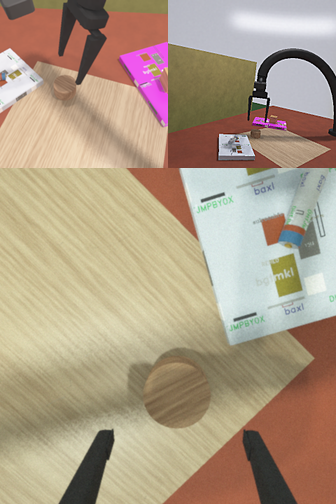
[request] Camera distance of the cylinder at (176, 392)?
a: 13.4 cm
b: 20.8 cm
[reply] b
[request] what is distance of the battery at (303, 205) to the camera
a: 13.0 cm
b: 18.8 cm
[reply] b
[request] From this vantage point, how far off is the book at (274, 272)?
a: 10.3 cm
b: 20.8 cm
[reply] b
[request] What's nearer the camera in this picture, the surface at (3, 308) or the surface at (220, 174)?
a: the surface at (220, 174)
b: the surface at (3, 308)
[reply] a
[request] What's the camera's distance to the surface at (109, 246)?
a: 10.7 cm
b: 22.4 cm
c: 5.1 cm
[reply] b
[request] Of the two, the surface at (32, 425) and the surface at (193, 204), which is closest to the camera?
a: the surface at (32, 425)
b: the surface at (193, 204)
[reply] b
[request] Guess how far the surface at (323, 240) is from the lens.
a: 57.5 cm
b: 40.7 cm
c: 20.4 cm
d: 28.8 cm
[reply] c
